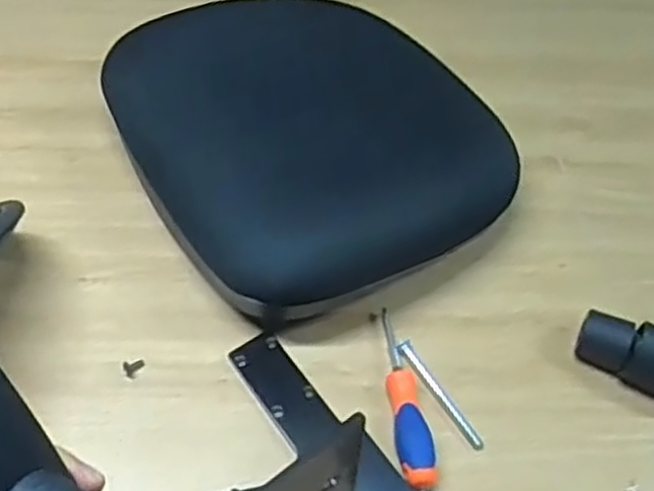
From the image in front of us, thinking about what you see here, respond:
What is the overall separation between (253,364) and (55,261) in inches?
10.04

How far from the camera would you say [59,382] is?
2.351 feet

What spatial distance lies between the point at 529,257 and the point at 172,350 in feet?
1.42

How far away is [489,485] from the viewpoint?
70.2 cm

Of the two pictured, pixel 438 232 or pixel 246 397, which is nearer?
pixel 246 397

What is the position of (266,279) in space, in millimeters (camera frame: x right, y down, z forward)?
(-60, 32, 734)

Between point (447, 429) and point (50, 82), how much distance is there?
0.68 meters

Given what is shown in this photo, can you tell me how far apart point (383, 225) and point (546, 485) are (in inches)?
11.54

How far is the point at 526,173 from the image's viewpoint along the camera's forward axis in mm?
988

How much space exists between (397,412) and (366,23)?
503mm

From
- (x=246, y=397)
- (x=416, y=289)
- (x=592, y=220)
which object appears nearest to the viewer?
(x=246, y=397)

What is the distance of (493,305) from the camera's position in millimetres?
836

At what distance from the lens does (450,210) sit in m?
0.84

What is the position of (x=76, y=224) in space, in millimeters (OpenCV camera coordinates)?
(-289, -24, 853)

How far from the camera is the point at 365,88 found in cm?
88.4

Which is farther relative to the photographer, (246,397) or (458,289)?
(458,289)

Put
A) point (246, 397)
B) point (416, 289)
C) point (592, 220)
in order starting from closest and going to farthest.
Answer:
point (246, 397) < point (416, 289) < point (592, 220)

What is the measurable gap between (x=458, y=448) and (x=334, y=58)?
0.46 metres

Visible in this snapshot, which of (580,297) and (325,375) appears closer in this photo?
(325,375)

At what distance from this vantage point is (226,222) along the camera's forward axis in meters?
0.75

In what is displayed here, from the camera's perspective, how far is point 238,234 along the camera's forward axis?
75.1cm

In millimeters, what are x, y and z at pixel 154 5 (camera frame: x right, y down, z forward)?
(-266, -369, 1134)

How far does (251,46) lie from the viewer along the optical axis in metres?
0.88
